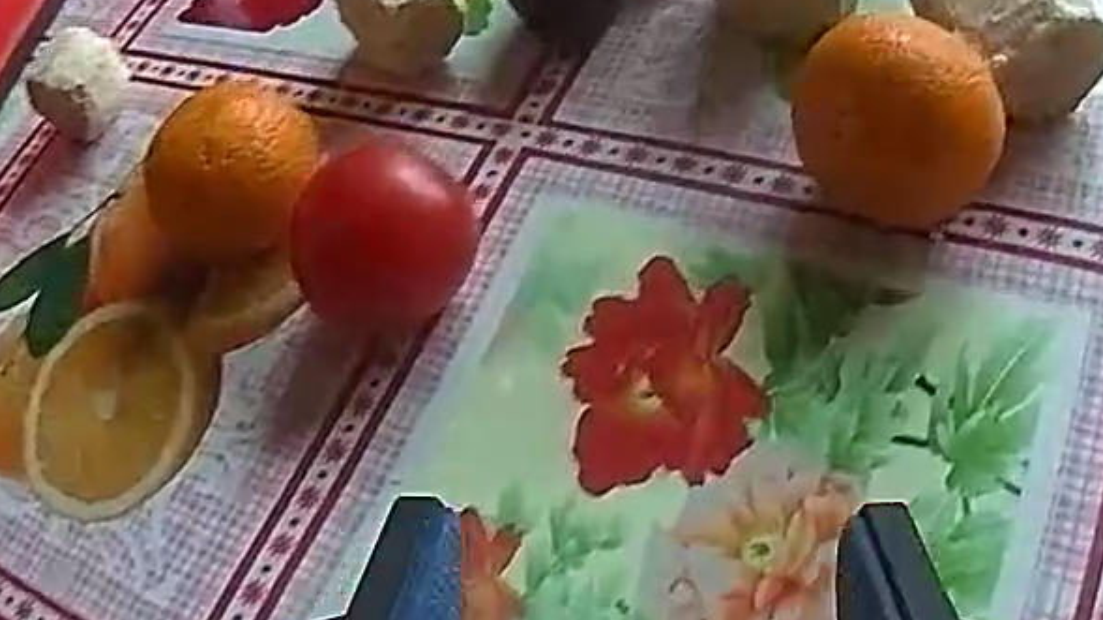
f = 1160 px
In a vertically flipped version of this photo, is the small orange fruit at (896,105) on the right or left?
right
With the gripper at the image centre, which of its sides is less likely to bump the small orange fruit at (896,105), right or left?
left
